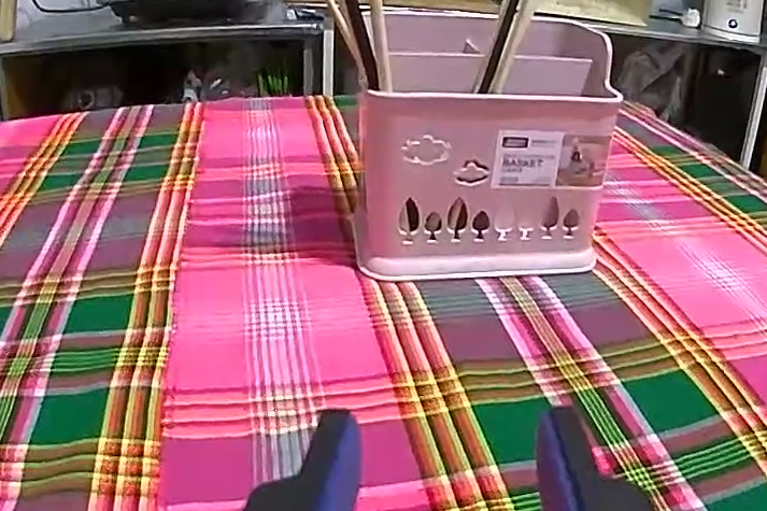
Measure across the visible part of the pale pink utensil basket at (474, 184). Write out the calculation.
True size: about 14.0 cm
Edge pixels: (360, 143), (607, 156)
Apparent size = sqrt((607 - 360)^2 + (156 - 143)^2) = 247 px
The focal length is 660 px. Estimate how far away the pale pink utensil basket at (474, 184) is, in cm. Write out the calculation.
Distance from the camera = focal length * true size / apparent size = 660 * 14.0 / 247 = 37.4 cm
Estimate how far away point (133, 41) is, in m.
1.159
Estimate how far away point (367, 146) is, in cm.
35.2
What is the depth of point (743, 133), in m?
1.500
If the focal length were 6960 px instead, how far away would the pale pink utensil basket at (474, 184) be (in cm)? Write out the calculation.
Distance from the camera = focal length * true size / apparent size = 6960 * 14.0 / 247 = 394.5 cm
